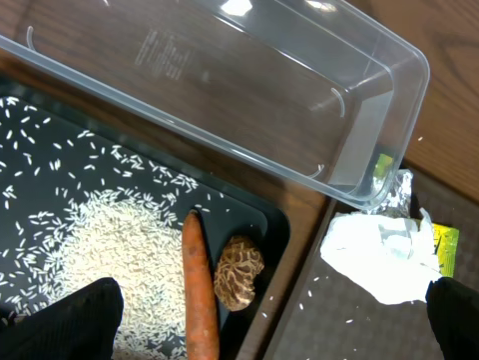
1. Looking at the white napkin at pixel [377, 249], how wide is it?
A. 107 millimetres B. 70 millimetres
A
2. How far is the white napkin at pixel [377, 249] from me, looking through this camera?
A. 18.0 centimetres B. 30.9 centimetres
B
